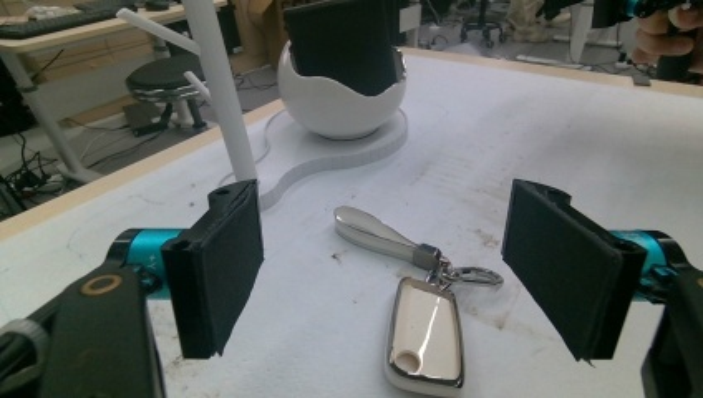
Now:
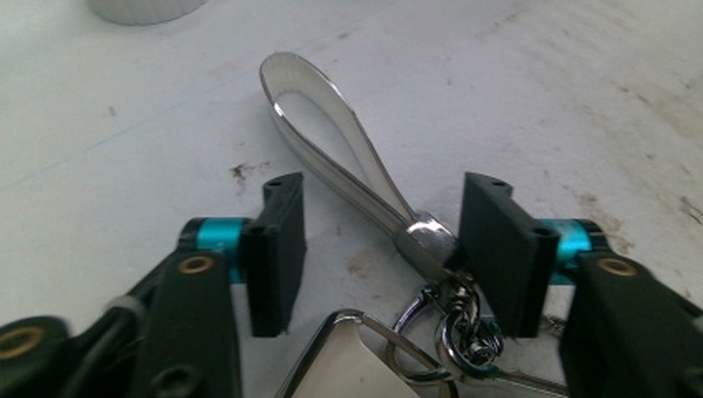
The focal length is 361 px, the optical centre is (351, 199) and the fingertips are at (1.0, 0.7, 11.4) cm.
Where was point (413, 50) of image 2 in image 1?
[386, 195]
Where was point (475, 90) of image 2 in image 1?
[418, 204]
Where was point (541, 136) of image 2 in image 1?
[452, 214]
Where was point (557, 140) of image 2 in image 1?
[458, 214]
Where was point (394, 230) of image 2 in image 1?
[411, 255]
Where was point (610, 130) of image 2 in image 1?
[478, 205]
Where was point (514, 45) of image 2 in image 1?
[428, 184]
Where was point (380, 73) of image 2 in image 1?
[376, 207]
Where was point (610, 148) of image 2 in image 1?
[480, 212]
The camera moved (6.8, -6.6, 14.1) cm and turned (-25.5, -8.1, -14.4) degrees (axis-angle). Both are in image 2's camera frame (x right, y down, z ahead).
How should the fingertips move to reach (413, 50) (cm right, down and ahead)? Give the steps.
In image 1: (386, 195)
Lens distortion: small
Without the rotation = (386, 195) rotated by (25.5, 8.1, 14.4) degrees = (468, 39)
Parallax in x = 468 - 413 = 55 px
Pixels from centre = 468 - 351 = 117 px
Depth = (focal length · move right - pixels from centre · move ahead) / parallax = (361 · 6.8 - 117 · 14.1) / 55 = (2454.8 - 1649.7) / 55 = 805.1 / 55 = 14.6 cm
Right of the camera = (x - centre x) · depth / focal length = (413 - 351) · 14.6 / 361 = 2.5 cm
Down from the camera = (y - centre y) · depth / focal length = (50 - 199) · 14.6 / 361 = -6.0 cm
From the fingertips = (right, down, depth) - fingertips = (2.5, -6.0, 14.6) - (1.0, 0.7, 11.4) = (1.5, -6.7, 3.2) cm
Would the fingertips close on that exact spot? no
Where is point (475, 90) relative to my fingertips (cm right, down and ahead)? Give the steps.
In image 1: (418, 204)
Lens distortion: small, but the point shifts too little to triangulate reliably
Depth by eye ≈ 13.7 cm
Right of the camera = (x - centre x) · depth / focal length = (475 - 351) · 13.7 / 361 = 4.7 cm
Down from the camera = (y - centre y) · depth / focal length = (90 - 199) · 13.7 / 361 = -4.1 cm
From the fingertips = (right, down, depth) - fingertips = (4.7, -4.1, 13.7) - (1.0, 0.7, 11.4) = (3.7, -4.8, 2.3) cm
Would the fingertips close on that exact spot? no
